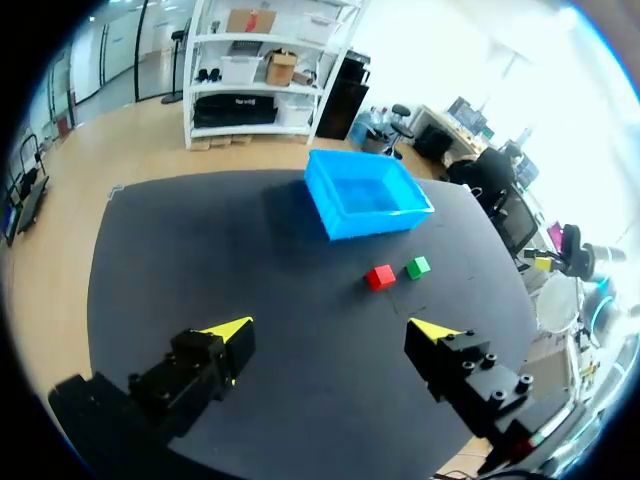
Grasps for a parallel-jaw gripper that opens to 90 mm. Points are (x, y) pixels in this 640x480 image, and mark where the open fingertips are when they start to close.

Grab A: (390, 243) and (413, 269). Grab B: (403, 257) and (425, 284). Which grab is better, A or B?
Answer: B

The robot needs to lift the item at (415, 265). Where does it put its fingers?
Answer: [[409, 255], [423, 286]]

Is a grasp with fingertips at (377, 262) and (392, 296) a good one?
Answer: Yes

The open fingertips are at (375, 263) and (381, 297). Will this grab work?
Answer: Yes

